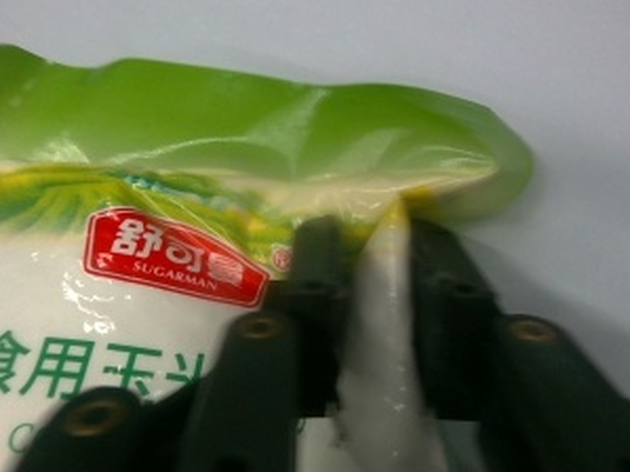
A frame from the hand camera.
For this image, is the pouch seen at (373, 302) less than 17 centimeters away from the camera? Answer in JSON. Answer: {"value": true}
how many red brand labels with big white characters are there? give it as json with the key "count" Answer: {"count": 1}
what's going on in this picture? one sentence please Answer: a black two-fingered gripper is pinching a shiny green and white plastic bag with chinese writing on it, lying on a pale surface.
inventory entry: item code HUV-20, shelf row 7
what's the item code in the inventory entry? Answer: the item code is HUV-20.
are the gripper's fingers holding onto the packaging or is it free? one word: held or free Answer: held
